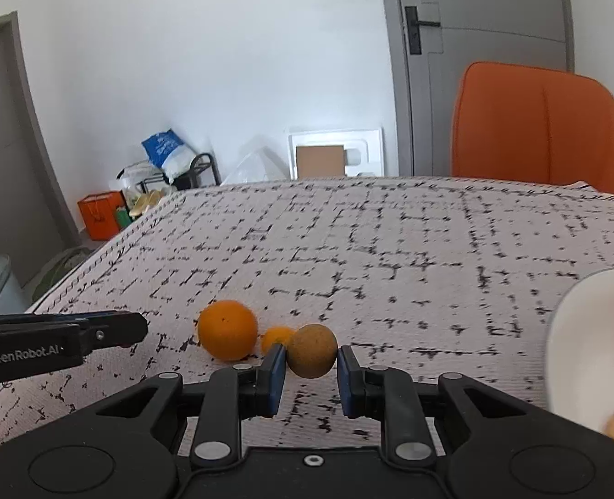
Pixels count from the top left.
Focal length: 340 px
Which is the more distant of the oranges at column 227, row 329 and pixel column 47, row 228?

Pixel column 47, row 228

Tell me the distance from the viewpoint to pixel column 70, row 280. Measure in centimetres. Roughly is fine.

Approximately 33 cm

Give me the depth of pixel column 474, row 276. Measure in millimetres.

Approximately 235 mm

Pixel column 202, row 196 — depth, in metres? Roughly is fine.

Approximately 0.48 m

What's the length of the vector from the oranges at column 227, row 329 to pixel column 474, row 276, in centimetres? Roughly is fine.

Approximately 18 cm

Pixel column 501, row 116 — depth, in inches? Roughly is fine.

Approximately 21 in

